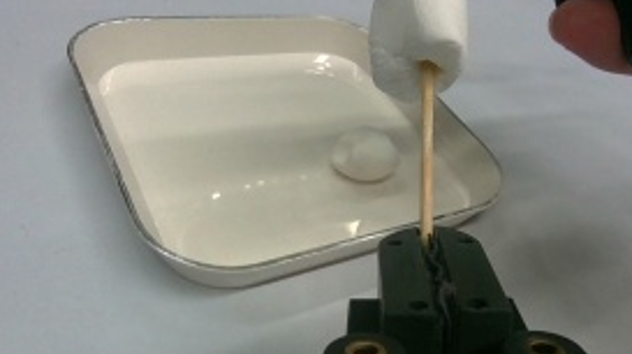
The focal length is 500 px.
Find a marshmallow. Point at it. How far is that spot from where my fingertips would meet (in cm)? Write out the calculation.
Where the fingertips would meet: at (420, 288), depth ≈ 11.4 cm
Marshmallow: at (420, 5), depth ≈ 12.3 cm
Forward = object depth - fingertip depth = 12.3 - 11.4 = 0.9 cm
Right of the fingertips ≈ 0.1 cm
Down from the fingertips ≈ -6.9 cm
Distance = √(forward² + right² + down²) = √(0.9² + 0.1² + (-6.9)²) = 7.0 cm
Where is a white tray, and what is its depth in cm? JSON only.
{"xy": [228, 98], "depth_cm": 23.3}
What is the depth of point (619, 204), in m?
0.26
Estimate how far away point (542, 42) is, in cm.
38.0
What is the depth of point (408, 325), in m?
0.08
